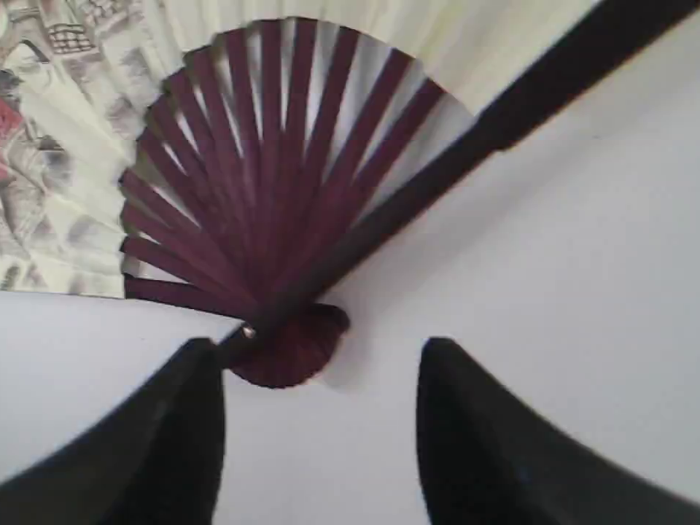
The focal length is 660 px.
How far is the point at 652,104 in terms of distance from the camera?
173mm

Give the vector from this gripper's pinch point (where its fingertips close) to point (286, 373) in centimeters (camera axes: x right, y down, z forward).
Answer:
(-1.8, 1.8, 12.3)

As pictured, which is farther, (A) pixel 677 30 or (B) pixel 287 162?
(B) pixel 287 162

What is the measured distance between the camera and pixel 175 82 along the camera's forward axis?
0.848ft

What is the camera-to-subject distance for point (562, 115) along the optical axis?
0.613 feet

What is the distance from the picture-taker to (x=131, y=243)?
310mm

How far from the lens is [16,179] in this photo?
36.5 centimetres

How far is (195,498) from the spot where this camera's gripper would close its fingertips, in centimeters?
3.1

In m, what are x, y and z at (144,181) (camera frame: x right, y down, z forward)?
(-0.091, -0.036, 0.290)

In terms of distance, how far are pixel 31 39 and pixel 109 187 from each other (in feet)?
0.296

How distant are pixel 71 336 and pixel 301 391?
0.171 meters

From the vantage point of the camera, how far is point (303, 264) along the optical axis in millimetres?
225

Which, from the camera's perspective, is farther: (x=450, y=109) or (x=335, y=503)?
(x=335, y=503)

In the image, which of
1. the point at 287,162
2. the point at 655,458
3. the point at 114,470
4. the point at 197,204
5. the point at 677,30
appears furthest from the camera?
the point at 197,204

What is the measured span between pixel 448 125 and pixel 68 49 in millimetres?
209

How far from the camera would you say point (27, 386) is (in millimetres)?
416

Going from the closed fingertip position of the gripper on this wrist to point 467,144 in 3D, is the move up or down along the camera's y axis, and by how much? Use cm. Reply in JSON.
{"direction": "up", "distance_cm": 5.5}

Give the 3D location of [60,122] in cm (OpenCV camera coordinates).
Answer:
(-14.6, -7.0, 32.7)

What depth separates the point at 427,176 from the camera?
0.188 metres

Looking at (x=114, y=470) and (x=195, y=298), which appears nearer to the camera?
(x=114, y=470)

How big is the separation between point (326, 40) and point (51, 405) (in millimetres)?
302

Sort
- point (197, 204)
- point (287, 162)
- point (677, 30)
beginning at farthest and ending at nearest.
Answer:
point (197, 204), point (287, 162), point (677, 30)

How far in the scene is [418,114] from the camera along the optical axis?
191mm

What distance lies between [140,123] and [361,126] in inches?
4.85

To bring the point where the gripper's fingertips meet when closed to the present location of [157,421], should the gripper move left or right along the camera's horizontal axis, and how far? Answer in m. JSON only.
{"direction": "left", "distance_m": 0.019}

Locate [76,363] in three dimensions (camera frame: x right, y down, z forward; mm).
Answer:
(-154, 57, 374)

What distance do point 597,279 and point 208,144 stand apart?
147 mm
